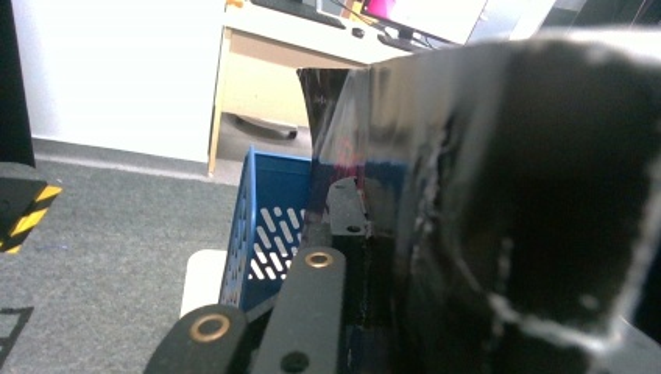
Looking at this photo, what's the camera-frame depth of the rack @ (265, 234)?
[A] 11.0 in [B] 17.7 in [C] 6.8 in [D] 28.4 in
A
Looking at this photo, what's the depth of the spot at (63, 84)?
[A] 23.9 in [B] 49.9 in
B
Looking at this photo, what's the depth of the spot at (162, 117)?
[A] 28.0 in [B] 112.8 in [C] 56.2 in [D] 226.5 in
C
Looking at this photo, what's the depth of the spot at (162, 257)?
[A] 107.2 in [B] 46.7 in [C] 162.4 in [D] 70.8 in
B
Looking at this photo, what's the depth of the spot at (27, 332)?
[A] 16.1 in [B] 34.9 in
B
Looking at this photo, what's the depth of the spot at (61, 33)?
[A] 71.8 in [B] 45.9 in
B
